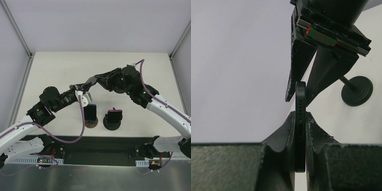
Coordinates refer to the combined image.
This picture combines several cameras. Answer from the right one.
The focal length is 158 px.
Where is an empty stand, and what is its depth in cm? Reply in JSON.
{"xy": [357, 90], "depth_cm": 52.0}
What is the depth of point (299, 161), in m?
0.116
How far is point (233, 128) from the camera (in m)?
0.633
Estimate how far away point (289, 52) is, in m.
0.765
